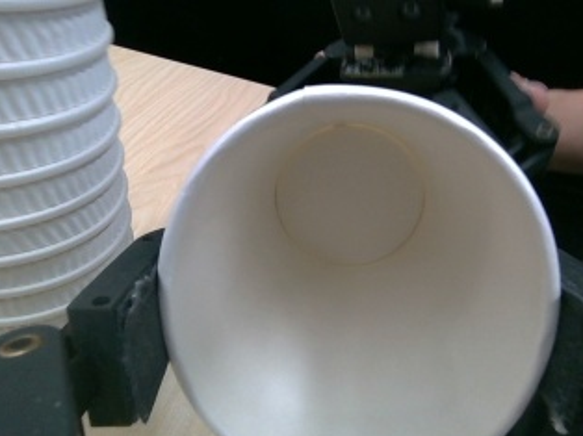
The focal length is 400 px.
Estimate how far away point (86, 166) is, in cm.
12.9
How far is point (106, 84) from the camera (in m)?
0.127
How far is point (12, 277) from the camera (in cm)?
13.0
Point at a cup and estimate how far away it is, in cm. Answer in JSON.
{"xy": [357, 269], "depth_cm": 12.6}
